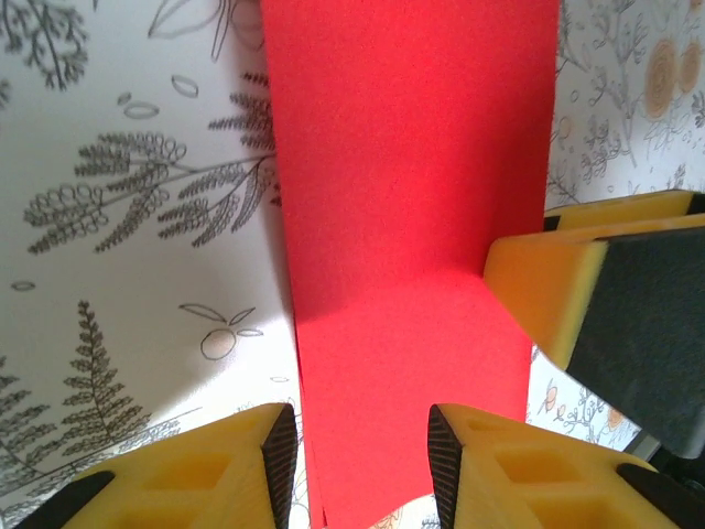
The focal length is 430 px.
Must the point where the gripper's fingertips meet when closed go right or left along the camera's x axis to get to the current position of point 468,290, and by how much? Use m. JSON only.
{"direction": "right", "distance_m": 0.035}

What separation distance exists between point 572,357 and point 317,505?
89 mm

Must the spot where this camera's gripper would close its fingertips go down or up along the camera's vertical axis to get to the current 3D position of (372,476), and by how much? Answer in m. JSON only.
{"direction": "down", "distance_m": 0.036}

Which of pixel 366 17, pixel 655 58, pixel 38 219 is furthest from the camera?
pixel 655 58

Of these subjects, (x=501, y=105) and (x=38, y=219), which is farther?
(x=501, y=105)

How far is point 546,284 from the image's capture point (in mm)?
113

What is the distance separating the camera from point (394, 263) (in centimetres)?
12.2

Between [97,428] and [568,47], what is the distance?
20.0cm

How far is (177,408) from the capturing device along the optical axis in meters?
0.101

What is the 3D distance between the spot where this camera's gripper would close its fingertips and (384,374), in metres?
0.039

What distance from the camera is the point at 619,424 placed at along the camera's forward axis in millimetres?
299

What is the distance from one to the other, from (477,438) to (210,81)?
8.7cm

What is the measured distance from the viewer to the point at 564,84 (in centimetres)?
17.1

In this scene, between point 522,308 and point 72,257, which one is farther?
point 522,308

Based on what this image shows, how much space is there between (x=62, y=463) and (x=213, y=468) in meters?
0.042

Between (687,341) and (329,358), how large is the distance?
8.7 cm

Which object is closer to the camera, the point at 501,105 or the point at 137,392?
the point at 137,392

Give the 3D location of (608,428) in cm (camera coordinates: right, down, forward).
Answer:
(17.0, 11.0, 28.7)

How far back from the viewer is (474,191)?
129 millimetres

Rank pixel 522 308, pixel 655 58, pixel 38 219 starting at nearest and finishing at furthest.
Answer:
pixel 38 219 < pixel 522 308 < pixel 655 58

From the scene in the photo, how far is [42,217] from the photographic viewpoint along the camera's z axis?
7.8 centimetres

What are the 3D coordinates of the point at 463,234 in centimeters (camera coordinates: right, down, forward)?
(3.3, -1.0, 13.2)

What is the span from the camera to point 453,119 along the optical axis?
120mm

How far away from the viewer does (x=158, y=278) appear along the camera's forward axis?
0.303ft

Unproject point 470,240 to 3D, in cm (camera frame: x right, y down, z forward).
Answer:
(3.6, -0.8, 13.4)

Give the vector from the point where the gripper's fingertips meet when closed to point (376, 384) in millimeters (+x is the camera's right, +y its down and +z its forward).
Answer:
(4, 2, 38)
